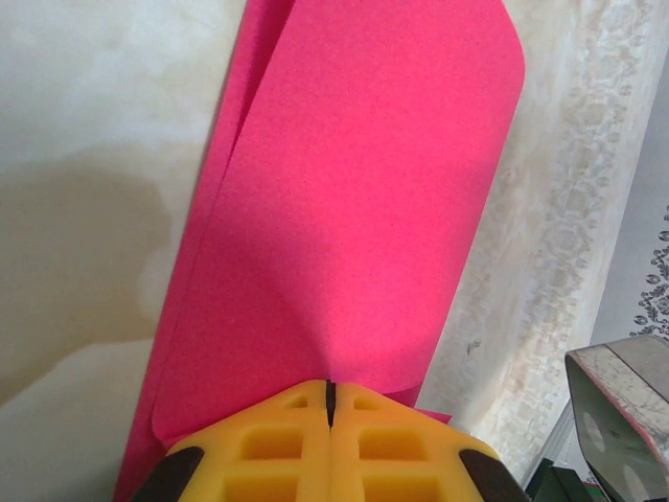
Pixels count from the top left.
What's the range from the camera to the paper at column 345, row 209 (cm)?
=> 8.6
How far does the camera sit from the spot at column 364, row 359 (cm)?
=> 10.7
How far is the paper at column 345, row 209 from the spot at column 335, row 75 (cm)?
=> 2.6
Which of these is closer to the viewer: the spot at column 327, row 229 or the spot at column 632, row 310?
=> spot at column 327, row 229
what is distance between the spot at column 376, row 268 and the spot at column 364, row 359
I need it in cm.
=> 2.5
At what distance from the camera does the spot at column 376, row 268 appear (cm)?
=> 10.1
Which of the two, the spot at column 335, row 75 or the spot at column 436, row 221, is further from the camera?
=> spot at column 436, row 221
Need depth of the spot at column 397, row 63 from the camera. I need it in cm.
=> 8.7
